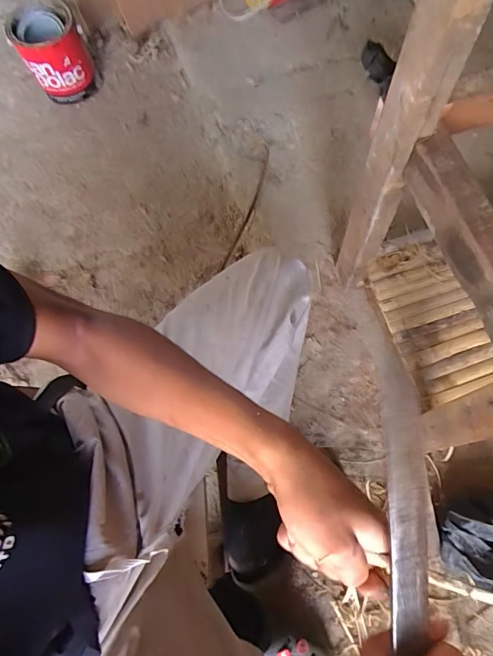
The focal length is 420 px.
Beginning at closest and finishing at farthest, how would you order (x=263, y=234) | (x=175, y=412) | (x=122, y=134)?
(x=175, y=412), (x=263, y=234), (x=122, y=134)

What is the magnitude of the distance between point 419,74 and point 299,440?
0.380 m

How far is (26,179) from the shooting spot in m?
1.075

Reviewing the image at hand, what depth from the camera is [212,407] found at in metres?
0.324

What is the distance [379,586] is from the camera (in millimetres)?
289

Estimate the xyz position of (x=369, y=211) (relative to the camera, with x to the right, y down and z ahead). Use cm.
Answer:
(18.6, -17.4, 61.5)

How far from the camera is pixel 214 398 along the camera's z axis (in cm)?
32.7

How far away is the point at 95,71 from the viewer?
1.098 metres

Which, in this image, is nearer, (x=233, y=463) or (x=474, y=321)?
(x=233, y=463)

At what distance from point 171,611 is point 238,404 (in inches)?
11.75

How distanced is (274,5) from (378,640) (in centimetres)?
127.7

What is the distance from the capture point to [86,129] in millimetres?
1098

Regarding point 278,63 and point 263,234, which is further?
point 278,63

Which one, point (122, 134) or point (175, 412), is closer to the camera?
point (175, 412)

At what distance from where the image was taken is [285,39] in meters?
1.098

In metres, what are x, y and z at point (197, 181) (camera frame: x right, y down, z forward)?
(-0.113, -0.350, 1.026)

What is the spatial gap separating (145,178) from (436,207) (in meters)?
0.768

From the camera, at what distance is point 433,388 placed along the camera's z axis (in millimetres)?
725

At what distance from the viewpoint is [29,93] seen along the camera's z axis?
1.169 m

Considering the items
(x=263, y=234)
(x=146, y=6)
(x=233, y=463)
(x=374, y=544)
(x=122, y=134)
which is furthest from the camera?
(x=146, y=6)

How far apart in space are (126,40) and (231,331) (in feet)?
3.300

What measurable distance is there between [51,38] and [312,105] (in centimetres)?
61.3

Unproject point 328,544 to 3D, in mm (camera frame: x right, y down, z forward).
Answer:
(54, 140, 261)
